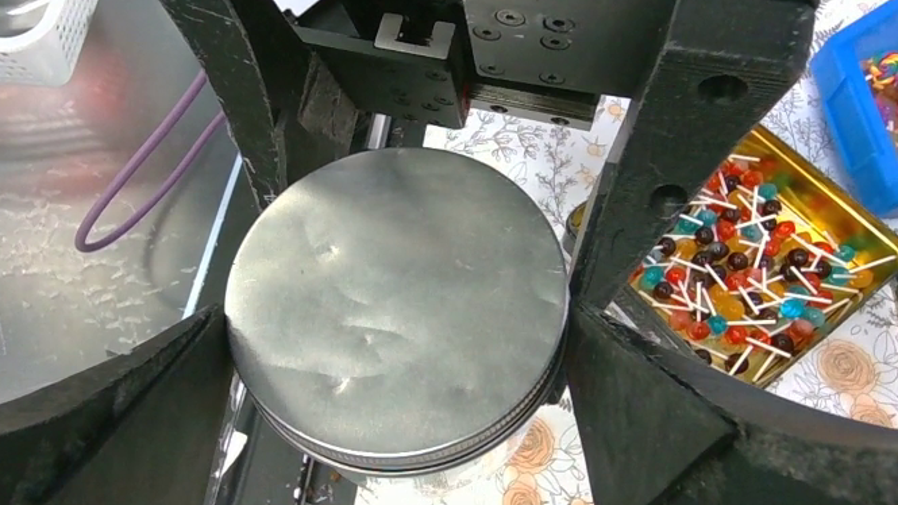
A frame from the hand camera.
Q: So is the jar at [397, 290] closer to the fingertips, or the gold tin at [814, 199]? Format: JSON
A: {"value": "jar"}
